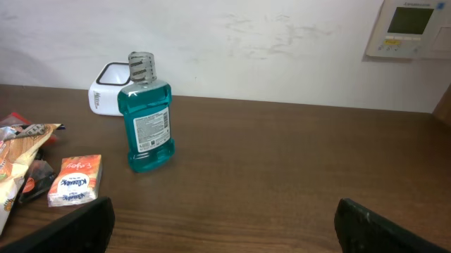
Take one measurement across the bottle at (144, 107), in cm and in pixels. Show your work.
Actual size ≈ 17.4 cm
Opposite edges: (142, 52), (148, 170)
Size in the image = sqrt((148 - 142)^2 + (170 - 52)^2) = 118 px
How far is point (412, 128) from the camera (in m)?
0.545
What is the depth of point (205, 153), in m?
0.408
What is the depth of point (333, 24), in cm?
54.4
